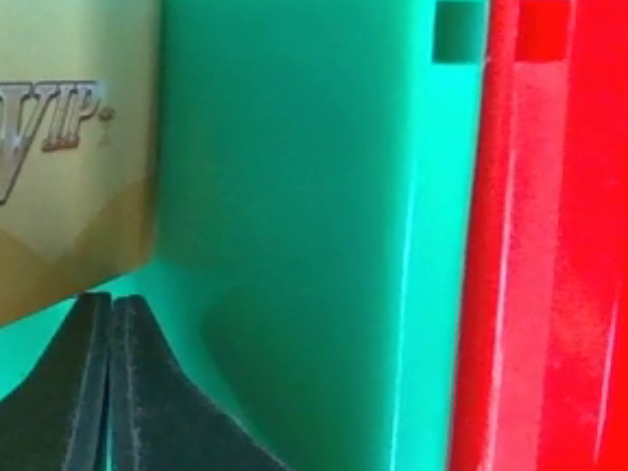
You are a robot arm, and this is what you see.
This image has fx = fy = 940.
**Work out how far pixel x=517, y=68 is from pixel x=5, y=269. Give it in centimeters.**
6.5

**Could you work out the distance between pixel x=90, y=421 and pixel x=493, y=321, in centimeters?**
4.8

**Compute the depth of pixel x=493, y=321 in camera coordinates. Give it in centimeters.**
11.3

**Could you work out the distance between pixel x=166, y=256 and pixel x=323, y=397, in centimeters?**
4.4

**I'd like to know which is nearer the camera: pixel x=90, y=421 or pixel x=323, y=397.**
pixel x=90, y=421

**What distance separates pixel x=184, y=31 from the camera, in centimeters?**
14.1

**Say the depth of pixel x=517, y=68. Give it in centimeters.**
10.7

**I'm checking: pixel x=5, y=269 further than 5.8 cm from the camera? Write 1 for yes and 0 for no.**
1

